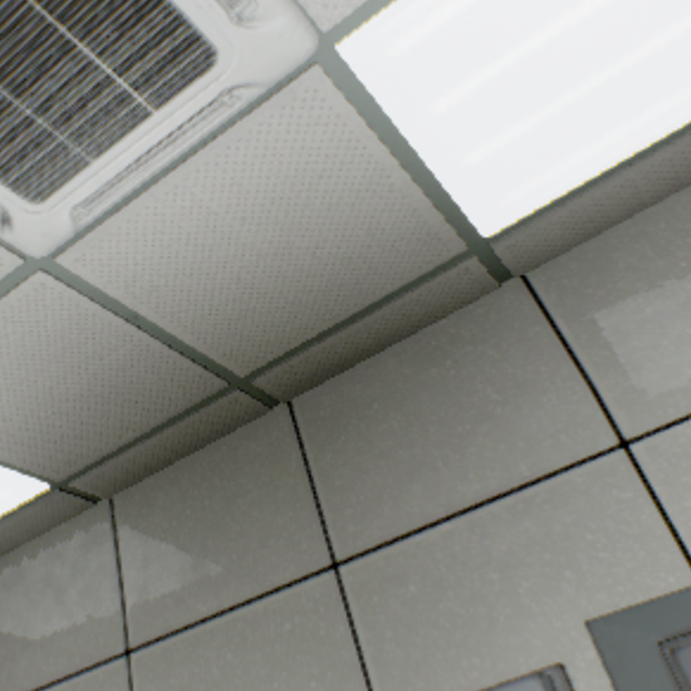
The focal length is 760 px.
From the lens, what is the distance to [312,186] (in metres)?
2.18

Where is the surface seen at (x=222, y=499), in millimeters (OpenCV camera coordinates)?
(-515, 617, 3050)

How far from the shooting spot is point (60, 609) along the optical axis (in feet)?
10.7

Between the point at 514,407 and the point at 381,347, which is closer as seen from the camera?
the point at 514,407

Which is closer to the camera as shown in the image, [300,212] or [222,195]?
[222,195]

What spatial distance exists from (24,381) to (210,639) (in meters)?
1.17

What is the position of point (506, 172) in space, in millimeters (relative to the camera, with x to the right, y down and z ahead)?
(458, -522, 2357)

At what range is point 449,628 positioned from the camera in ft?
7.98

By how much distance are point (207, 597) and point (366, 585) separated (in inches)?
26.6

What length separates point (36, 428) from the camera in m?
2.79

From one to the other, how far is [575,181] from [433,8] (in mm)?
856

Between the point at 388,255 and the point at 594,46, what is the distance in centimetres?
83

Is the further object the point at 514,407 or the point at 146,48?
the point at 514,407

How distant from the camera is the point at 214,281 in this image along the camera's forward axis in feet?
7.86

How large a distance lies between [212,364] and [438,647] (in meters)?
1.18

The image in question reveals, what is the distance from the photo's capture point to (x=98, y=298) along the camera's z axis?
2328 millimetres

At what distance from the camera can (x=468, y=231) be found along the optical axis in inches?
100

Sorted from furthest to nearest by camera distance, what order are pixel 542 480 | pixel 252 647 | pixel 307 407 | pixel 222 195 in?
pixel 307 407 → pixel 252 647 → pixel 542 480 → pixel 222 195

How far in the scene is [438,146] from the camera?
219cm

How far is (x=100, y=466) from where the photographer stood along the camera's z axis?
3138 mm

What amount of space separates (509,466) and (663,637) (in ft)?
2.00

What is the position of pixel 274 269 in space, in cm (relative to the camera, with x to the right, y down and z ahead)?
(-24, -25, 243)

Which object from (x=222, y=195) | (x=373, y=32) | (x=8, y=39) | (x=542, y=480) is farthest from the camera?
(x=542, y=480)
